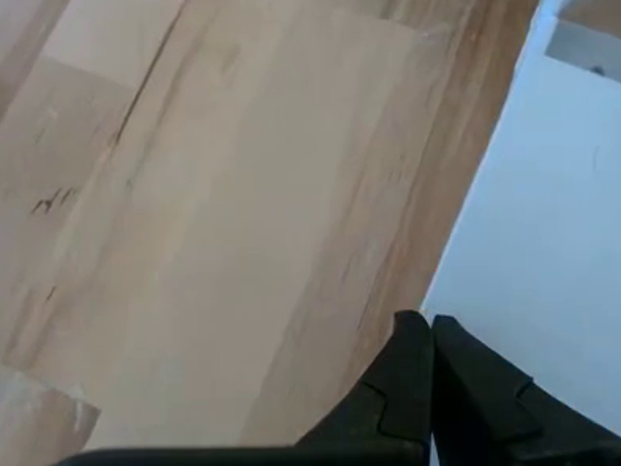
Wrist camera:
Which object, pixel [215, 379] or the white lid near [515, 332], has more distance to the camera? That's pixel [215, 379].
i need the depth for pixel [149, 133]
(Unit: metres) 0.197 m or so.
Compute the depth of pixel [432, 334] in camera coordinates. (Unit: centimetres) That's 9.0 cm.
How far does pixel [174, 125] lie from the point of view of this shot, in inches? 7.7 in, roughly.
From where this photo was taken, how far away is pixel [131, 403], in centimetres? Depth: 17.4 cm.
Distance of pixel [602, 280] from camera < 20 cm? Yep.
